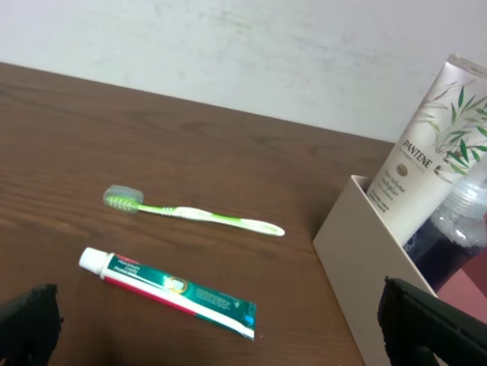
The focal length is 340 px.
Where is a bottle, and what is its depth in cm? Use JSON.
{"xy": [451, 240], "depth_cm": 25.5}
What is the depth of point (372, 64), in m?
0.57
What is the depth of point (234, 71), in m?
0.57
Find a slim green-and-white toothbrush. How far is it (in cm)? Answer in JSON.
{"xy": [123, 198], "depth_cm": 33.3}
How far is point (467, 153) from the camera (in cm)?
22.3
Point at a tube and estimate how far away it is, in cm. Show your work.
Position in the image: (476, 102)
Edge pixels: (413, 117), (470, 169)
Size in the image = sqrt((470 - 413)**2 + (169 - 117)**2) = 77 px
Real size ~ 5.4 cm
Distance from the camera = focal length * real size / size in the image = 340 * 5.4 / 77 = 23.8 cm
